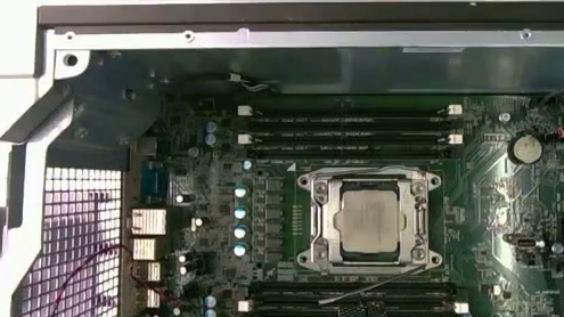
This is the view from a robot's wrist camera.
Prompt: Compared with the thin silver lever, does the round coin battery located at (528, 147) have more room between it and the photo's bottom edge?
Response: yes

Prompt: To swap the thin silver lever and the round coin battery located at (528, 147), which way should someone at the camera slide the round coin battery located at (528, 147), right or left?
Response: left

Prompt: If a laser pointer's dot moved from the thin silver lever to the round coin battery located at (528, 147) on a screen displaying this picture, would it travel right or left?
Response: right

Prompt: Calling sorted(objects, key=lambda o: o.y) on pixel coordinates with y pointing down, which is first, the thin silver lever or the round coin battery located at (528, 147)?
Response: the round coin battery

